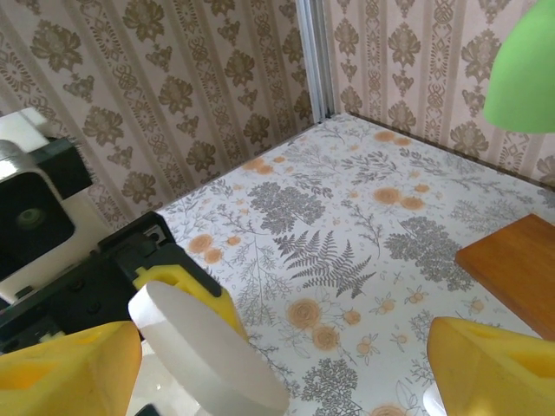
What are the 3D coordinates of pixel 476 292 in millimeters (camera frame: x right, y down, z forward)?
(224, 97, 383)

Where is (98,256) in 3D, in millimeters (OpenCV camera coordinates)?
(-86, 23, 160)

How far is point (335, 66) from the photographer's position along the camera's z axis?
2.467 feet

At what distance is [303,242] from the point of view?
497 mm

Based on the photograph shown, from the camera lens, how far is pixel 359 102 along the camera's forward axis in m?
0.745

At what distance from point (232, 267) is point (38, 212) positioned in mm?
378

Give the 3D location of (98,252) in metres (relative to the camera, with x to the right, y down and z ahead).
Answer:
(-0.090, 0.022, 0.166)

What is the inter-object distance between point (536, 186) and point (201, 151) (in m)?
0.594

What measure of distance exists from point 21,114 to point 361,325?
1.177ft

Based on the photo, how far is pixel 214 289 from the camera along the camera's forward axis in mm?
144

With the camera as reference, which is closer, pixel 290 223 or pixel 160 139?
pixel 290 223

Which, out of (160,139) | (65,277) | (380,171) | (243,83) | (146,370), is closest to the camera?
(65,277)

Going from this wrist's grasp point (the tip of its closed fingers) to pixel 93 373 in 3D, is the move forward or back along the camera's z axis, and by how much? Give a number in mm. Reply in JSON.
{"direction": "back", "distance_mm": 21}

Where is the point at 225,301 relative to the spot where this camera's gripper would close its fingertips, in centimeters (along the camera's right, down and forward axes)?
(-2.4, 0.4, 5.0)

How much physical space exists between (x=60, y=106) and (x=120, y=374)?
0.597 m

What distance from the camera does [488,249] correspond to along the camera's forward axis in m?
0.402

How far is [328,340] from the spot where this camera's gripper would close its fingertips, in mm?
310

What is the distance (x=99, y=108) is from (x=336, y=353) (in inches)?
21.23

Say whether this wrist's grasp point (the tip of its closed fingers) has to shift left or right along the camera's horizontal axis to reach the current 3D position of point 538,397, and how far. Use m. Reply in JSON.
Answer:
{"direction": "right", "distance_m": 0.042}

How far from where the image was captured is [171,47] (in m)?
0.598

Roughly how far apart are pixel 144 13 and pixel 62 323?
1.849 ft

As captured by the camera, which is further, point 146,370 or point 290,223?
point 290,223

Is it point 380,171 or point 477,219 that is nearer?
point 477,219

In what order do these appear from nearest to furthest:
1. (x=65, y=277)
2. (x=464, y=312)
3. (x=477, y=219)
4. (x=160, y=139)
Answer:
(x=65, y=277), (x=464, y=312), (x=477, y=219), (x=160, y=139)

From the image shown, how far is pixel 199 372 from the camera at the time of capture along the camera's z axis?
0.092 metres

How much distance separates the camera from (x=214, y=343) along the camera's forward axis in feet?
0.333

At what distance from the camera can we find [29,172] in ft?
0.367
